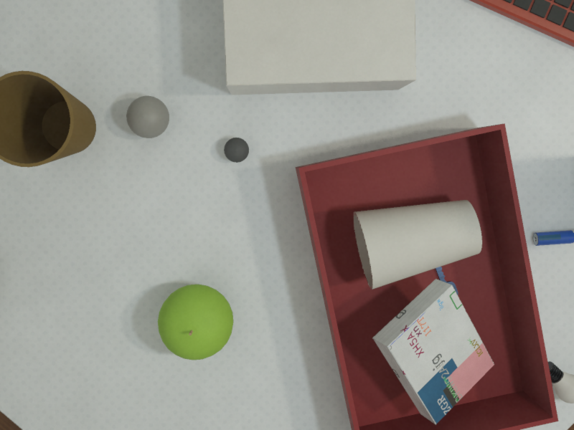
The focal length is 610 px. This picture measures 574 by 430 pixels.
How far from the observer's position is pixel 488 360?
0.627m

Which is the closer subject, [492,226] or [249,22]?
[249,22]

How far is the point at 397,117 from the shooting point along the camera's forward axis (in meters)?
0.650

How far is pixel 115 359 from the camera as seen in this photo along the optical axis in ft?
2.181

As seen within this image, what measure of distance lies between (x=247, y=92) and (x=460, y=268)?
0.295 meters

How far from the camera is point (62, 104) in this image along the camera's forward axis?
63.5 centimetres

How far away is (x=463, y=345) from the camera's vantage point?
608 mm

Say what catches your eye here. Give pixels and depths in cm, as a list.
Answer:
- cup [41, 120]: 63.3 cm
- ball [148, 117]: 60.1 cm
- box [435, 350]: 59.2 cm

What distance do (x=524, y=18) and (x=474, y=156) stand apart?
0.149m

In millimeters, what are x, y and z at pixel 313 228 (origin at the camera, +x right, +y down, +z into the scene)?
(26, 13, 583)

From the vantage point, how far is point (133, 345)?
66.4 centimetres

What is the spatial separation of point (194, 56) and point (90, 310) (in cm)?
29.3

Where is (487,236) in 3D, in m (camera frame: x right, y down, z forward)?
(0.217, 0.023, 0.661)

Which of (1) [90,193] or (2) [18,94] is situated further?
(1) [90,193]

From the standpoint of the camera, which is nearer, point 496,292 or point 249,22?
point 249,22

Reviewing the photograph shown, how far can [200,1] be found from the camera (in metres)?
0.634

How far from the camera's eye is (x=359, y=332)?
66.7 cm

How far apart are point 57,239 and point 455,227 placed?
412 mm
